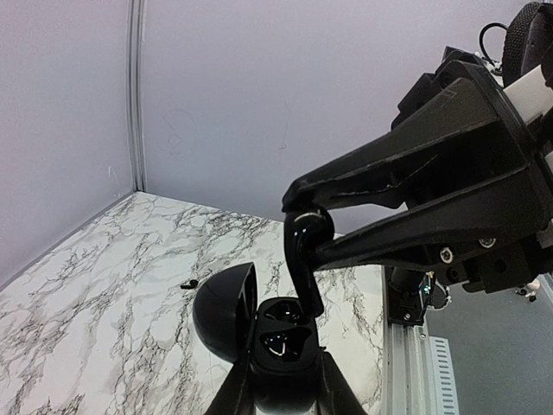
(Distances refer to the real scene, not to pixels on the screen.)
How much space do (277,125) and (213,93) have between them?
18.7 centimetres

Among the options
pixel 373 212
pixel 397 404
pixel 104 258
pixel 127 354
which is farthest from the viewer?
pixel 373 212

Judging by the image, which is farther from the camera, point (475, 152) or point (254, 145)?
point (254, 145)

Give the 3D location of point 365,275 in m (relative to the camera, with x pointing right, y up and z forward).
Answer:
(0.171, -0.126, 0.568)

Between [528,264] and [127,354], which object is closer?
[528,264]

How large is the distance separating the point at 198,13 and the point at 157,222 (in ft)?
1.764

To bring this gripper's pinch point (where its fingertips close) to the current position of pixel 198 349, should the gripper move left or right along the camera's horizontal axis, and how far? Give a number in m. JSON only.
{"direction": "left", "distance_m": 0.123}

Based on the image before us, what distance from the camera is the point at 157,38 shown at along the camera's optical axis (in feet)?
2.111

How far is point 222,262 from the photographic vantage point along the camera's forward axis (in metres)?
0.568

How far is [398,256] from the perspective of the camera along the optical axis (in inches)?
4.15

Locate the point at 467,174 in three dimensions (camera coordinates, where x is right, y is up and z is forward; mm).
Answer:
(75, 16, 100)

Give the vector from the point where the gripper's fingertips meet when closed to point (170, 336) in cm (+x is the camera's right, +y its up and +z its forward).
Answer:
(-17.0, -13.4, 30.2)

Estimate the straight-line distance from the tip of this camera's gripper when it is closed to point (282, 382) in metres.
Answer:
0.026

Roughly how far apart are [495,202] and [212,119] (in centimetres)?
73.1

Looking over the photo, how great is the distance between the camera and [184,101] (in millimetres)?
711

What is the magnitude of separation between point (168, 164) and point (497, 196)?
2.803 feet

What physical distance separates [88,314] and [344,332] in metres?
0.429

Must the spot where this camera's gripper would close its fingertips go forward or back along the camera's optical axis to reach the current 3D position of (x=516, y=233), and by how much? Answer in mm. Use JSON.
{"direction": "back", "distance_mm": 23}

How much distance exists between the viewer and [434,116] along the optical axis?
0.081 m

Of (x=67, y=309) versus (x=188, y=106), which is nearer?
(x=67, y=309)

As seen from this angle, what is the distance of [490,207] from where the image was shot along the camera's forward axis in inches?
2.85

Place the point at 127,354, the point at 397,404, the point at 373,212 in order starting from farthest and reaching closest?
the point at 373,212
the point at 127,354
the point at 397,404

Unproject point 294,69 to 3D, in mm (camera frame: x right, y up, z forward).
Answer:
(28, 328, 612)

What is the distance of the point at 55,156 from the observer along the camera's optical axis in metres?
0.524

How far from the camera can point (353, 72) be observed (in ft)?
1.910

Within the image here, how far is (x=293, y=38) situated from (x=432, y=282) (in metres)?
0.614

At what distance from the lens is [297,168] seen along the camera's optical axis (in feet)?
2.363
